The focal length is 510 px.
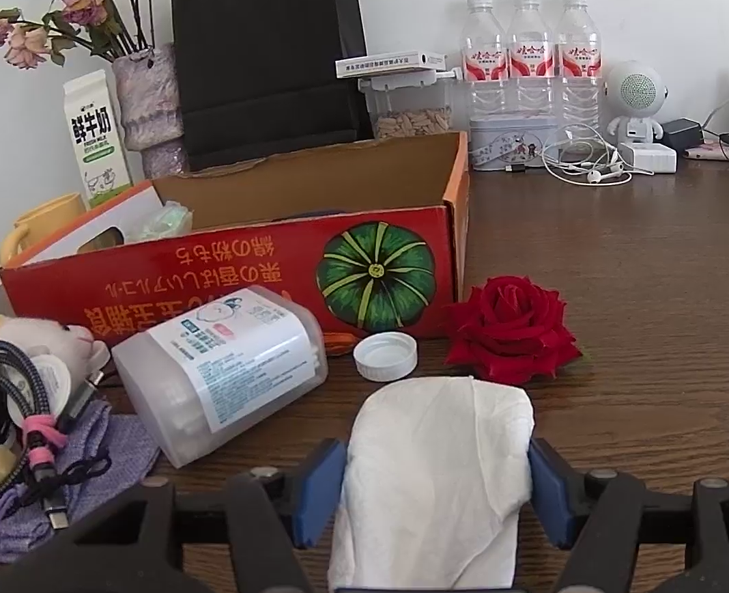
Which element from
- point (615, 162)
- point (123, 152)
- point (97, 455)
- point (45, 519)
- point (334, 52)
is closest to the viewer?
point (45, 519)

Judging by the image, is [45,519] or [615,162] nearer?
[45,519]

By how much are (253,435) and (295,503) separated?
127 mm

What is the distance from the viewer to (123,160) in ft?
2.25

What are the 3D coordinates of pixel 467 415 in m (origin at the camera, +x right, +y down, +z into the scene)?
(0.028, 0.033, 0.135)

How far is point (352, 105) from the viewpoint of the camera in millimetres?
610

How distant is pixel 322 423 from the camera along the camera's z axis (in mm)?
214

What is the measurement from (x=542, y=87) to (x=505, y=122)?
10.5 cm

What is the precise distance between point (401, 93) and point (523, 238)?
0.31 m

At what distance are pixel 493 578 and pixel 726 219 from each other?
405mm

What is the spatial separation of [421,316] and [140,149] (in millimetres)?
620

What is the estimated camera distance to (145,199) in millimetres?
488

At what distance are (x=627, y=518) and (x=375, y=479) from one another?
0.07m

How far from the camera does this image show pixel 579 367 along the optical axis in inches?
8.59

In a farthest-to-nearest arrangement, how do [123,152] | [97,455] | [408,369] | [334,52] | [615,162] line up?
[123,152] > [334,52] > [615,162] > [408,369] > [97,455]

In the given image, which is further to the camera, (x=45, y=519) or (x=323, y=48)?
(x=323, y=48)

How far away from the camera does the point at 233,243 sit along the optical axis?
0.836ft

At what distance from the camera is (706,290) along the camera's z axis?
0.855 ft

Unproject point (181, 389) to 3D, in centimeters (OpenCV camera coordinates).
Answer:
(-7.1, 3.4, 18.5)

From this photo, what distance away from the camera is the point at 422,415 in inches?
5.47

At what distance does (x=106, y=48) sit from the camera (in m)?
0.64

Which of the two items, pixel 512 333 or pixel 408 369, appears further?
pixel 408 369

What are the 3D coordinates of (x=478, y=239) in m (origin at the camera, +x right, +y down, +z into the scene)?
(0.086, -0.044, 0.379)
